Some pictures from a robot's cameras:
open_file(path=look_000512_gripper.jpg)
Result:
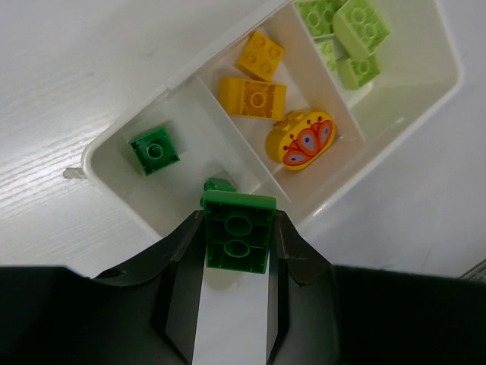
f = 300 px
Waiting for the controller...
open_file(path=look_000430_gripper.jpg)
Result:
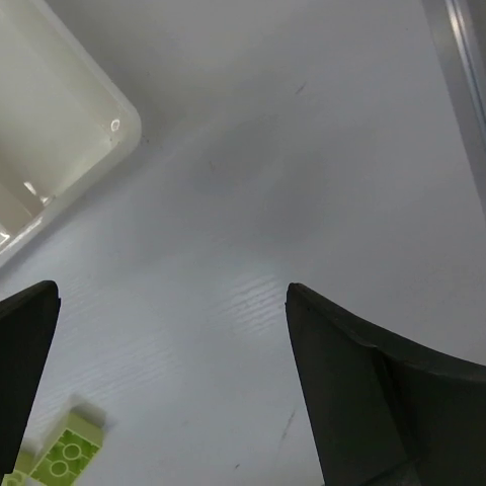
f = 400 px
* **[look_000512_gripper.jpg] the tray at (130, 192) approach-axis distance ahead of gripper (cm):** 3
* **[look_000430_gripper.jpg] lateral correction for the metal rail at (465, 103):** right
